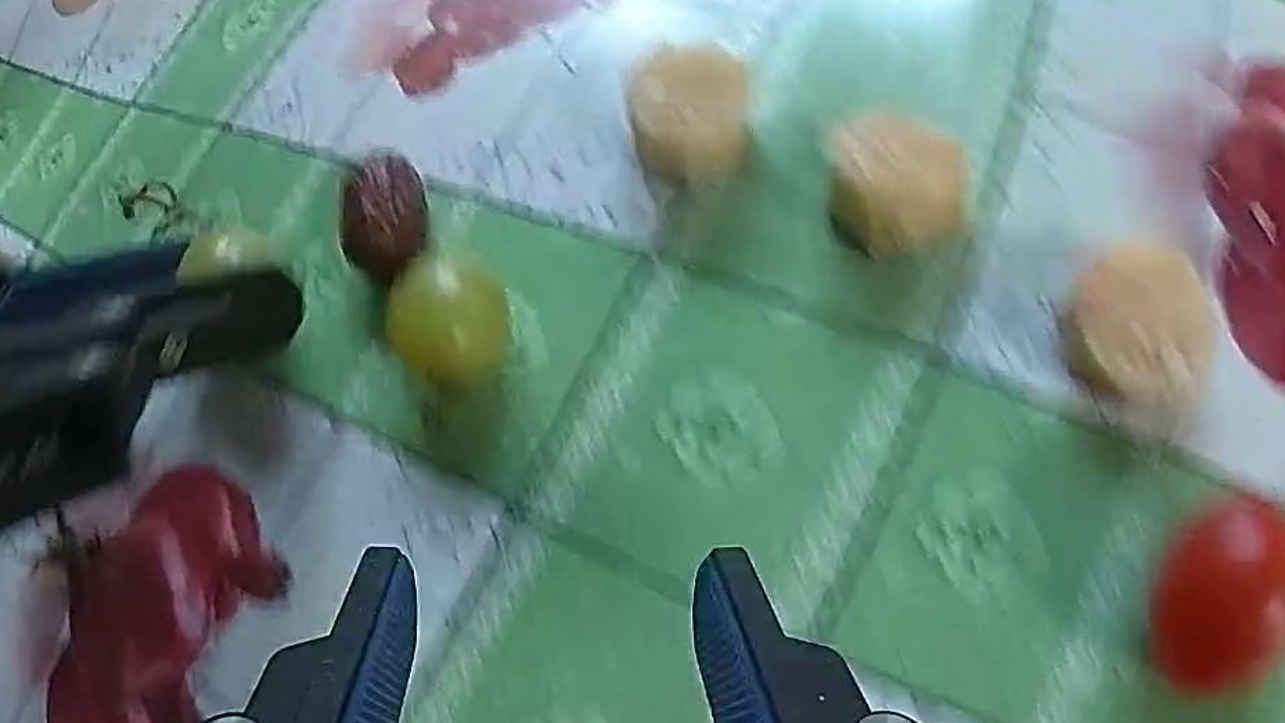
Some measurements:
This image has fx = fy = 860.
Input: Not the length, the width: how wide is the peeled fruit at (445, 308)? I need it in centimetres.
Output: 2.5 cm.
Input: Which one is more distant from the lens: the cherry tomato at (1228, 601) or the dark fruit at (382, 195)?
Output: The dark fruit.
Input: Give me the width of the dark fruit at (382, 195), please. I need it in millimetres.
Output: 19 mm.
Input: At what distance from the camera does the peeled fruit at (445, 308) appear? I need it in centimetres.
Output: 16.4 cm.
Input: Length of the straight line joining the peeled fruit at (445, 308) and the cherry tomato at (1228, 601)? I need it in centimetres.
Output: 14.8 cm.
